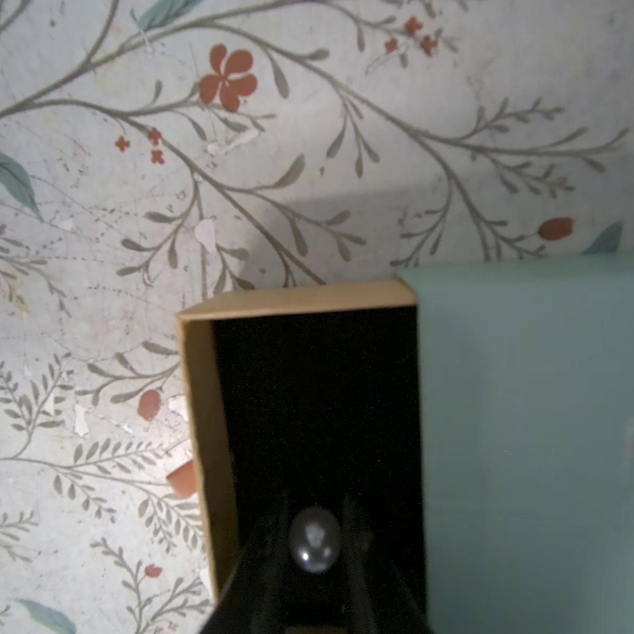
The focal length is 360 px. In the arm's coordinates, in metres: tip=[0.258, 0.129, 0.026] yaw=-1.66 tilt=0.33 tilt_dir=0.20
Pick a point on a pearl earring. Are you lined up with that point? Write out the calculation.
Pearl earring: at (313, 540)
Spot straight below the gripper: (320, 513)
Offset right in the image ≈ -0.001 m
Offset up in the image ≈ 0.001 m
Image right, in the arm's axes = (cos(yaw), sin(yaw)) = (cos(-1.66), sin(-1.66)) = (-0.089, -0.996)
Image up, in the arm's axes = (-sin(yaw), cos(yaw)) = (0.996, -0.089)
Move = offset right · image right + offset up · image up = -0.001 · (-0.089, -0.996) + 0.001 · (0.996, -0.089) = (0.001, 0.001) m
Target = tip + move = (0.258, 0.129) + (0.001, 0.001) = (0.259, 0.130) m
Distance to move = √(0.001² + 0.001²) = 0.001 m
Lined up (within 0.02 m)? 0.001 < 0.02, so yes
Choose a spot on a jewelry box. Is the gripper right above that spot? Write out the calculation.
Jewelry box: at (622, 410)
Spot straight below the gripper: (320, 513)
Offset right in the image ≈ 0.058 m
Offset up in the image ≈ 0.037 m
Image right, in the arm's axes = (cos(yaw), sin(yaw)) = (cos(-1.66), sin(-1.66)) = (-0.089, -0.996)
Image up, in the arm's axes = (-sin(yaw), cos(yaw)) = (0.996, -0.089)
Move = offset right · image right + offset up · image up = 0.058 · (-0.089, -0.996) + 0.037 · (0.996, -0.089) = (0.032, -0.061) m
Target = tip + move = (0.258, 0.129) + (0.032, -0.061) = (0.290, 0.068) m
Distance to move = √(0.032² + (-0.061)²) = 0.069 m
Lined up (within 0.02 m)? 0.069 ≥ 0.02, so no
